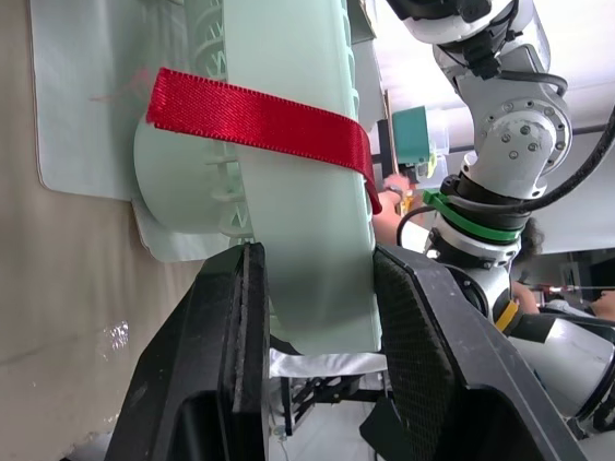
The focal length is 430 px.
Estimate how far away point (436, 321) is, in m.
0.07
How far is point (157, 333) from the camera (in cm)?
6.6
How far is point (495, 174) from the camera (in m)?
0.30
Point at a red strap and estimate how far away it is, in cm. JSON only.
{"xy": [189, 104], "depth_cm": 7.9}
